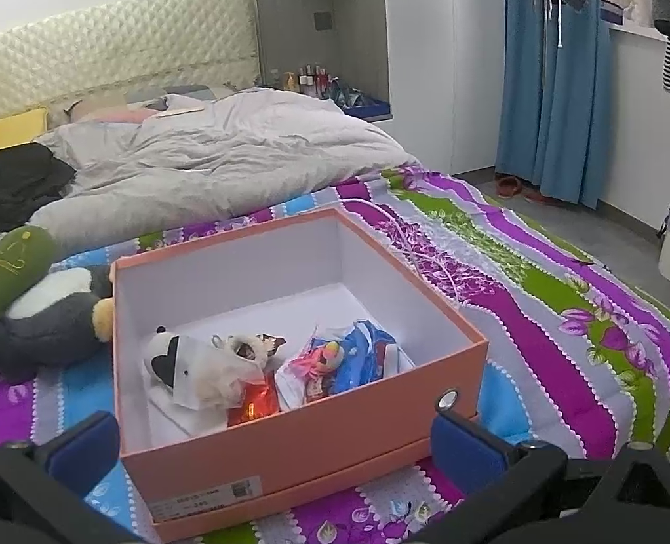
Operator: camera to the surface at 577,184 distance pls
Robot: Roughly 2.18 m from the viewpoint.
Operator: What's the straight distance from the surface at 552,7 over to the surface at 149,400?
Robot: My estimate is 2.02 m.
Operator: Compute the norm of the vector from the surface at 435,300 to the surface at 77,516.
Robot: Roughly 0.43 m in a straight line.
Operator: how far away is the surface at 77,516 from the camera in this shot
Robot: 0.06 m.
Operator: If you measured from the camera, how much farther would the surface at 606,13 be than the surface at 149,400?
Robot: Roughly 0.78 m.
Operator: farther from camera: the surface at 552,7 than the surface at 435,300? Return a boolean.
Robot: true
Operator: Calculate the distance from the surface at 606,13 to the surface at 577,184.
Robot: Around 1.03 m.
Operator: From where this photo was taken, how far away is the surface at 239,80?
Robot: Its depth is about 2.09 m.
